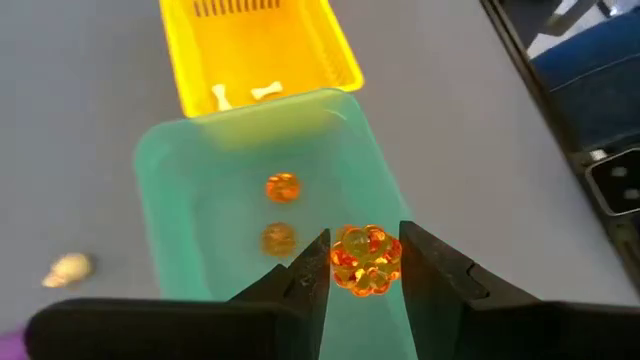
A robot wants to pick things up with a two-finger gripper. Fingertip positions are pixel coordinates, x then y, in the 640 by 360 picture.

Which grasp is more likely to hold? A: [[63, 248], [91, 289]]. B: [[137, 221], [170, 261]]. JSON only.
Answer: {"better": "A", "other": "misses"}

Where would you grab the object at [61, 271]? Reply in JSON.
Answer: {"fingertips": [[52, 254], [87, 296]]}

